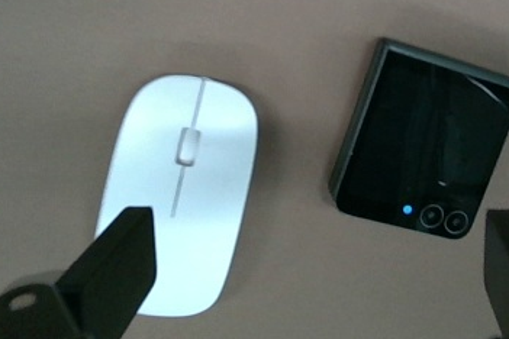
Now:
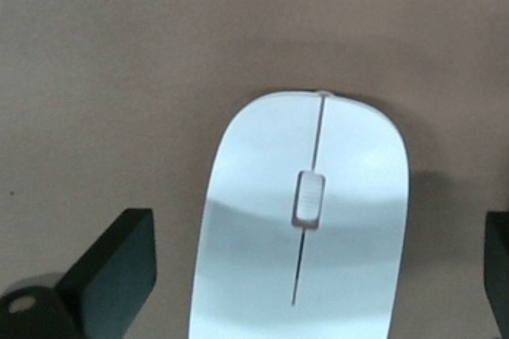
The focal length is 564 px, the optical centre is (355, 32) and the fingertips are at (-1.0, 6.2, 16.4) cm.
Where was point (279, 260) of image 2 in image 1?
[164, 186]
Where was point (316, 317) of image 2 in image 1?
[188, 225]
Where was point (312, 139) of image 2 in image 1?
[193, 108]
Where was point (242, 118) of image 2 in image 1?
[146, 92]
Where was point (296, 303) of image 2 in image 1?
[175, 215]
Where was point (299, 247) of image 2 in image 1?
[179, 177]
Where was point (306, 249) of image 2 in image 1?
[184, 179]
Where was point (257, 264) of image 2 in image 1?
[148, 188]
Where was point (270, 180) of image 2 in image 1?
[162, 133]
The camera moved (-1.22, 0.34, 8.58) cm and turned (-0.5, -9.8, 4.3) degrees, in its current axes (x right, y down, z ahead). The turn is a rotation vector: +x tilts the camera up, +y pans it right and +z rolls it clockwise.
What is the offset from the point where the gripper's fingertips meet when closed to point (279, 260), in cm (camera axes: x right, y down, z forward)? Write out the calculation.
Same point in image 1: (164, 186)
Lens distortion: small
Without the rotation = (164, 186) rotated by (0.5, 9.8, -4.3) degrees = (278, 185)
Disparity in y = 185 - 260 = -75 px
Pixels from centre = 185 - 32 = 153 px
Depth = (focal length * move down - pixels from centre * move ahead) / disparity = (564 * 0.34 - 153 * 8.58) / (-75) = (191.76 - 1312.74) / (-75) = -1120.98 / (-75) = 14.9 cm
Right of the camera = (x - centre x) * depth / focal length = (279 - 355) * 14.9 / 564 = -2.0 cm
Down from the camera = (y - centre y) * depth / focal length = (260 - 32) * 14.9 / 564 = 6.0 cm
From the fingertips = (right, down, depth) - fingertips = (-2.0, 6.0, 14.9) - (-1.0, 6.2, 16.4) = (-1.0, -0.2, -1.5) cm
Between the fingers? yes
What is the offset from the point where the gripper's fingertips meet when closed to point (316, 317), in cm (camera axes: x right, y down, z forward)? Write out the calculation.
Same point in image 1: (188, 225)
Lens distortion: small
Without the rotation = (188, 225) rotated by (0.5, 9.8, -4.3) degrees = (303, 221)
Disparity in y = 221 - 317 = -96 px
Pixels from centre = 221 - 32 = 189 px
Depth = (focal length * move down - pixels from centre * move ahead) / disparity = (564 * 0.34 - 189 * 8.58) / (-96) = (191.76 - 1621.62) / (-96) = -1429.86 / (-96) = 14.9 cm
Right of the camera = (x - centre x) * depth / focal length = (316 - 355) * 14.9 / 564 = -1.0 cm
Down from the camera = (y - centre y) * depth / focal length = (317 - 32) * 14.9 / 564 = 7.5 cm
From the fingertips = (right, down, depth) - fingertips = (-1.0, 7.5, 14.9) - (-1.0, 6.2, 16.4) = (0.0, 1.3, -1.5) cm
Between the fingers? maybe
